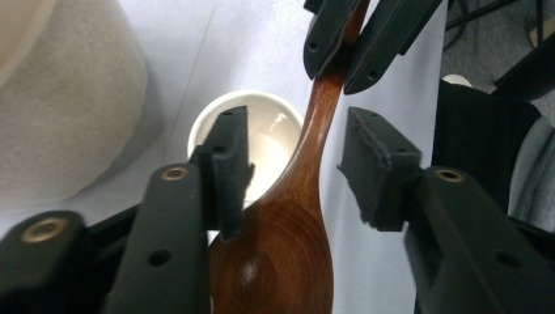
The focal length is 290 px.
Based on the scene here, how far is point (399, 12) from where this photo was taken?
0.097 metres

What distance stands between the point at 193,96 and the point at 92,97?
8.8 centimetres

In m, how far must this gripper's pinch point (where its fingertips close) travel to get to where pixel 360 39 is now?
0.050

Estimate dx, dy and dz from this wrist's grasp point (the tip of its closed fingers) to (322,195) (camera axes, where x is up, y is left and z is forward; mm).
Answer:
(-33, -29, 103)

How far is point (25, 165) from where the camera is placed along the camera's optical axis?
128 mm

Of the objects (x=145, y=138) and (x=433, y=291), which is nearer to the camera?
(x=433, y=291)

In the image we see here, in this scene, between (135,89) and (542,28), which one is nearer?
(135,89)

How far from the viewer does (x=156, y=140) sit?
8.41 inches

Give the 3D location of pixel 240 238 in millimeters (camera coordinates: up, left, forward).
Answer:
(-25, 11, 87)

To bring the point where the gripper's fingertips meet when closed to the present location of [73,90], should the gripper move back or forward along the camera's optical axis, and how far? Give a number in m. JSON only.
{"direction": "forward", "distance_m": 0.020}

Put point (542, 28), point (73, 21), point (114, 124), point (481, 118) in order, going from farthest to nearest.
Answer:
1. point (542, 28)
2. point (481, 118)
3. point (114, 124)
4. point (73, 21)

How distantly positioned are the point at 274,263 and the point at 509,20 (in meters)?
1.348

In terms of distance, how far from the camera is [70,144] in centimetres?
14.4

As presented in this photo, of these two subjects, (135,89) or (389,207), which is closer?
(389,207)

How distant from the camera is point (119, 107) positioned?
0.168 meters

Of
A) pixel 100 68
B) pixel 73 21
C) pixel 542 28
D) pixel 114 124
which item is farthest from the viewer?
pixel 542 28

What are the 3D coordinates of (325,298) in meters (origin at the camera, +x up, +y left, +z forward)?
(-0.045, -0.015, 0.089)

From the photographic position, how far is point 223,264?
0.285 feet

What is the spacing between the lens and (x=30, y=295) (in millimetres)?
45

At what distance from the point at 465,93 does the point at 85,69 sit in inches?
15.57

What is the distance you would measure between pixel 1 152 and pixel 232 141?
10.4 cm

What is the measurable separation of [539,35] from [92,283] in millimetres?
1382

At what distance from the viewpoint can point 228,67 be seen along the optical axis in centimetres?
23.1

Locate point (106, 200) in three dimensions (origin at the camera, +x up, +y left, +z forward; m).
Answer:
(-0.031, 0.123, 0.203)

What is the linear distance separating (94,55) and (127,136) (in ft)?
0.236

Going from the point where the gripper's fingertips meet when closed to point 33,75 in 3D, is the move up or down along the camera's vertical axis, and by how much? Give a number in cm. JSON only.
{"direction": "up", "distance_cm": 2.6}

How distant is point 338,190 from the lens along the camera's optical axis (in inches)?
8.35
